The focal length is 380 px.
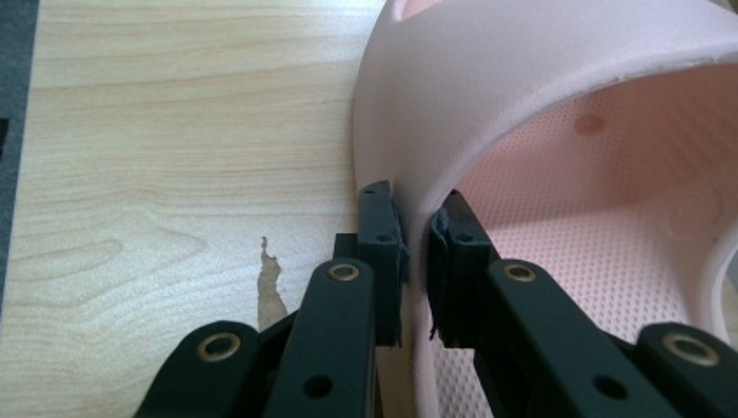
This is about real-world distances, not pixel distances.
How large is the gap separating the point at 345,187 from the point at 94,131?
0.293ft

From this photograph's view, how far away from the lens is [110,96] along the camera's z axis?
13.5cm

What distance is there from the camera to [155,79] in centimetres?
14.2

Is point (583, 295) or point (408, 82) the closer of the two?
point (408, 82)

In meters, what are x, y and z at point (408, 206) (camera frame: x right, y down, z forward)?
(0.010, -0.001, 0.093)

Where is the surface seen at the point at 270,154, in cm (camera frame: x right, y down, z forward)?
(-3.7, -2.1, 14.2)

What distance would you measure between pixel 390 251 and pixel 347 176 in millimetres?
72

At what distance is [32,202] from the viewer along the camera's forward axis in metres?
0.118

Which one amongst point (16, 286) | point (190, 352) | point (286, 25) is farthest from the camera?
point (286, 25)

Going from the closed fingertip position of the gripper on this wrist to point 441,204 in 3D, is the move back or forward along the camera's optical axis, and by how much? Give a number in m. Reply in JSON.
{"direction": "back", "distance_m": 0.022}

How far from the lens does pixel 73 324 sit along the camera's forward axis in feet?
0.359

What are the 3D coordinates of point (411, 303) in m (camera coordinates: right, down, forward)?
(0.010, 0.023, 0.091)

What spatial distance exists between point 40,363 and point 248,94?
0.352 feet

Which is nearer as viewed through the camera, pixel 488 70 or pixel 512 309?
pixel 512 309

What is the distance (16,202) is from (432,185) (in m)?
0.129

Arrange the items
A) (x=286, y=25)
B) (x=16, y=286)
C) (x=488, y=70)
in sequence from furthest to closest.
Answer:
1. (x=286, y=25)
2. (x=16, y=286)
3. (x=488, y=70)

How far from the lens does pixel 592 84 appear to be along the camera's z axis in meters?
0.078

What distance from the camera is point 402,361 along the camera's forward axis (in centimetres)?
9.4

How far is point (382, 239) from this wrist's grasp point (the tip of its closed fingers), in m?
0.032

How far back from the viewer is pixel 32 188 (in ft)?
0.392

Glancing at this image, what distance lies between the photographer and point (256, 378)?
0.059 meters

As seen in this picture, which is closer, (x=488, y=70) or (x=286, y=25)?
(x=488, y=70)

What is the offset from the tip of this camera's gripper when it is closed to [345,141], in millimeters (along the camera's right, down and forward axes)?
(-19, -29, 39)

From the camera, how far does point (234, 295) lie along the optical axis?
12.2 centimetres

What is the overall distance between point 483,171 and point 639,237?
0.074 metres

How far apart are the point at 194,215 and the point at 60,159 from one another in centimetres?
4.7

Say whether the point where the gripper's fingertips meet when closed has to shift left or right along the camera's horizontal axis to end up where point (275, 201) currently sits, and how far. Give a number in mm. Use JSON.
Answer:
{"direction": "left", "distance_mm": 43}
